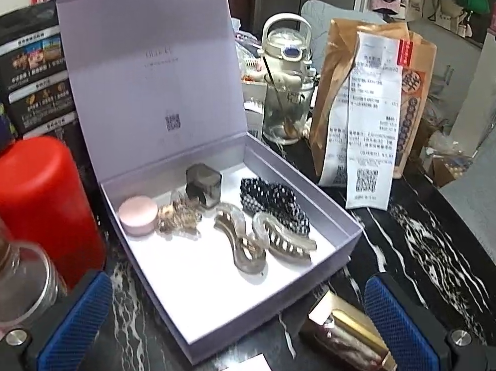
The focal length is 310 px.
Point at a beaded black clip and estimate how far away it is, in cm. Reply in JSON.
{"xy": [275, 203], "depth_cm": 36.2}
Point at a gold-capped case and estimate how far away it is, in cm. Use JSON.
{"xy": [352, 337], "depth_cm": 23.7}
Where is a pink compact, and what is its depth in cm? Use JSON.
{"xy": [138, 215], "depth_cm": 35.4}
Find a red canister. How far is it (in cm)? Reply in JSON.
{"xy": [40, 205], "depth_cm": 21.0}
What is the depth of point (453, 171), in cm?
133.4
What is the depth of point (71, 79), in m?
0.288
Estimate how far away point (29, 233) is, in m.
0.211
